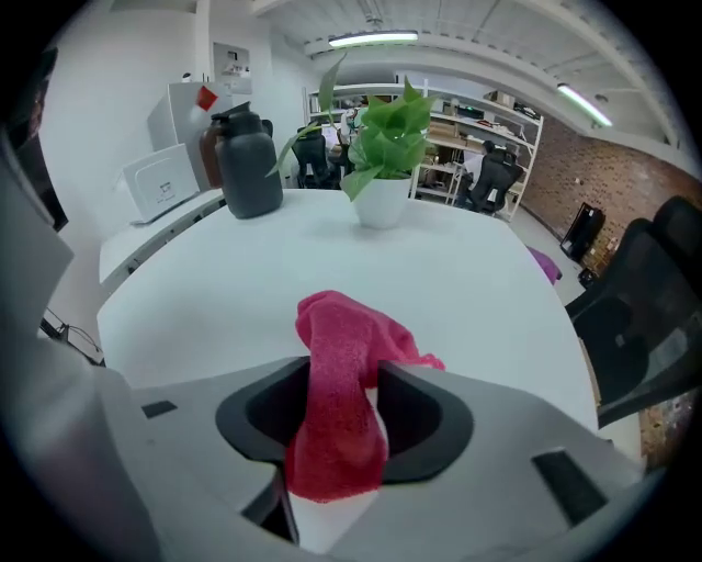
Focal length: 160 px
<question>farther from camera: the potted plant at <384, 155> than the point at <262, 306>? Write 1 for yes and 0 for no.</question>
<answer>1</answer>
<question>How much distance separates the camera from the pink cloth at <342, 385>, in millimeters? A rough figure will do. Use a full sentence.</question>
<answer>From the viewpoint of this photo, the pink cloth at <342, 385> is 79 millimeters away.</answer>
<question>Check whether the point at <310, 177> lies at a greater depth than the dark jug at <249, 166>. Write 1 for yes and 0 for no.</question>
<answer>1</answer>
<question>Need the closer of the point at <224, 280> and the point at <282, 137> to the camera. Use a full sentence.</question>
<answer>Between the point at <224, 280> and the point at <282, 137>, the lens is nearest to the point at <224, 280>.</answer>
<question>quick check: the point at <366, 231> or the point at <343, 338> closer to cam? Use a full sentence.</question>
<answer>Between the point at <366, 231> and the point at <343, 338>, the one that comes first in depth is the point at <343, 338>.</answer>
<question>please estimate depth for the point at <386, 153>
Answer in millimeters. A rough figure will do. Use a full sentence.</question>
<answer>The distance from the camera to the point at <386, 153> is 182 millimeters.</answer>
